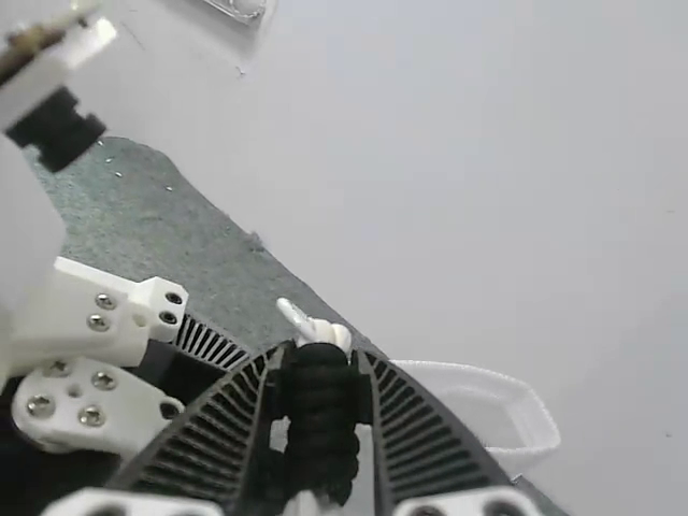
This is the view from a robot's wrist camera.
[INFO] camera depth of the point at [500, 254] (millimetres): 457
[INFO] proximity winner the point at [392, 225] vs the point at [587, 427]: point at [587, 427]
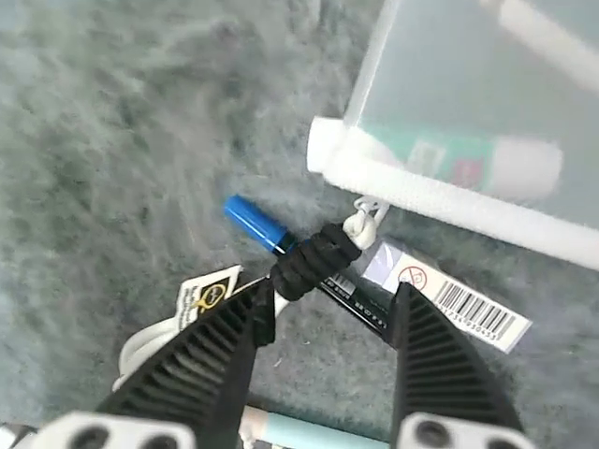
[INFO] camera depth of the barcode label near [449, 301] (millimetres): 158
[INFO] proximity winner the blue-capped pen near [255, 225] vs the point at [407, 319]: point at [407, 319]
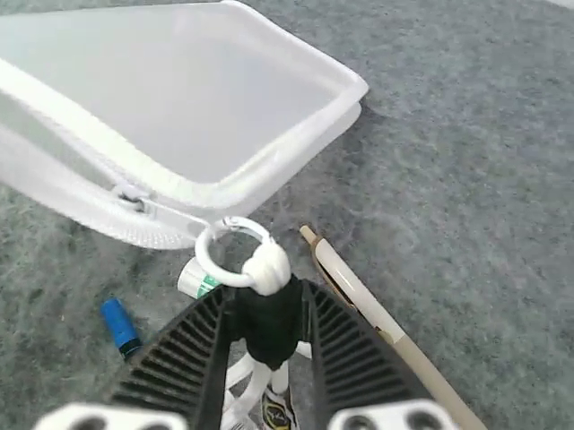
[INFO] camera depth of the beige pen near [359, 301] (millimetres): 203
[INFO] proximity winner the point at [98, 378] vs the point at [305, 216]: point at [98, 378]
